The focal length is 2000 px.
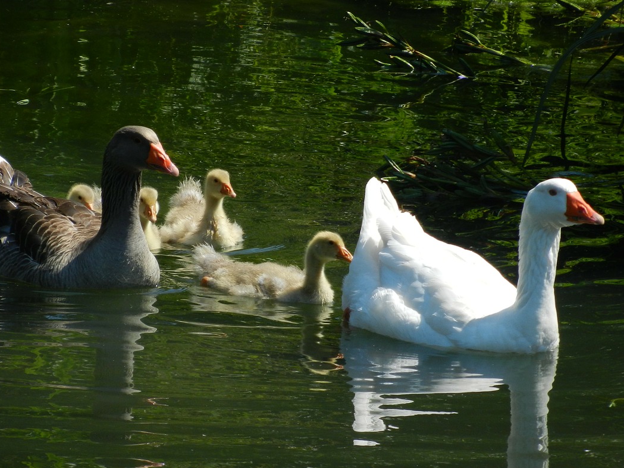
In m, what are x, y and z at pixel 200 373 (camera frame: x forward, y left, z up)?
(11.46, 0.64, -0.80)

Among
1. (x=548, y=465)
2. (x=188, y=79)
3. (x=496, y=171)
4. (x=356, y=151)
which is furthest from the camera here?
(x=188, y=79)

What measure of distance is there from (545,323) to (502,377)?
1.98ft

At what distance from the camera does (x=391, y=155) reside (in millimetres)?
20305

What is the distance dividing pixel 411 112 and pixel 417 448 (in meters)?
14.2

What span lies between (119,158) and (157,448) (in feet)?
21.1

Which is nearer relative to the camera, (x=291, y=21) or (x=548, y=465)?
(x=548, y=465)

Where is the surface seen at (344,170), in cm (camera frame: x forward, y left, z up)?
(1977, -32, 63)

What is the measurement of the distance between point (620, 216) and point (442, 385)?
6.01 m

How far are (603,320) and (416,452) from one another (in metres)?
4.38

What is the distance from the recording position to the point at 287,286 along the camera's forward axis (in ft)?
49.2

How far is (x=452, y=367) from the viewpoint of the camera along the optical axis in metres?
12.2

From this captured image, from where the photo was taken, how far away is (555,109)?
23873 mm

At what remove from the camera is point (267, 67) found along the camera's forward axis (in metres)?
26.6

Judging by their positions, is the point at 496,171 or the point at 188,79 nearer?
the point at 496,171

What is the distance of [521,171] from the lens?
58.7 feet

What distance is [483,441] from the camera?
987cm

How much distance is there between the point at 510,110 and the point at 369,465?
47.5ft

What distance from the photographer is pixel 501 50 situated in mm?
27570

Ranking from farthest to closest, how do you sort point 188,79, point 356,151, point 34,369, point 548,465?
point 188,79, point 356,151, point 34,369, point 548,465

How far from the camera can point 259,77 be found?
2571cm

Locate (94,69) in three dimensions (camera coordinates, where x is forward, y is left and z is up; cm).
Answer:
(2582, 281, 213)
